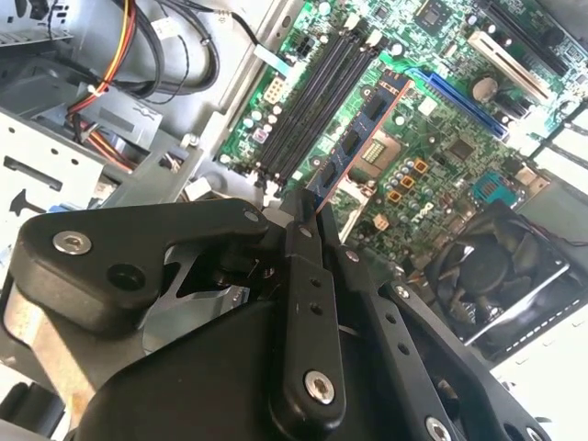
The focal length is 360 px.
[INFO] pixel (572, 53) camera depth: 289mm
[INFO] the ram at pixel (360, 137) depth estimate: 138mm
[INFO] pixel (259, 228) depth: 108mm
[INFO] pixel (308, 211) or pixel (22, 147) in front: pixel (308, 211)
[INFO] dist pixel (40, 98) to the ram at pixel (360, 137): 245mm
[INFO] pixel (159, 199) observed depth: 248mm
